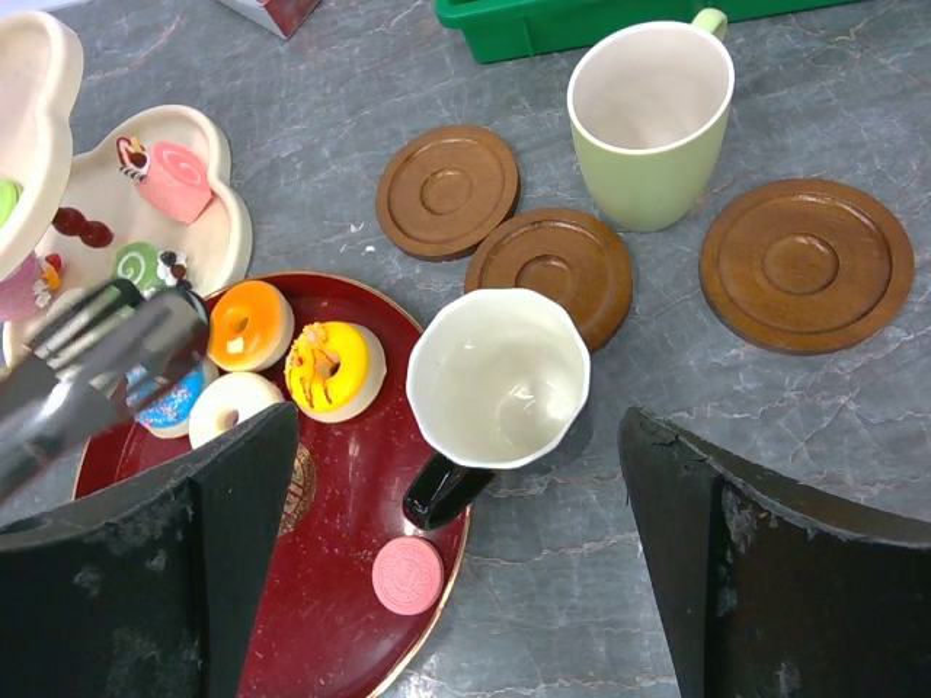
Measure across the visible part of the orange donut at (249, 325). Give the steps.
True span ≈ 6.8 cm
Edges: (251, 279), (251, 371)
Span in the image = 371 - 279 = 92 px
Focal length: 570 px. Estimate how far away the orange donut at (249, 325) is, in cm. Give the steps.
Depth = focal length · true span / span in the image = 570 · 6.8 / 92 = 42.1 cm
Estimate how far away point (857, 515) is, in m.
0.078
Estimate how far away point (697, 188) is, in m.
0.325
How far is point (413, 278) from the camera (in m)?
0.414
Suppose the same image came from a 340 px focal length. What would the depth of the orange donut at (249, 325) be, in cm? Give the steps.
Depth = focal length · true span / span in the image = 340 · 6.8 / 92 = 25.1 cm
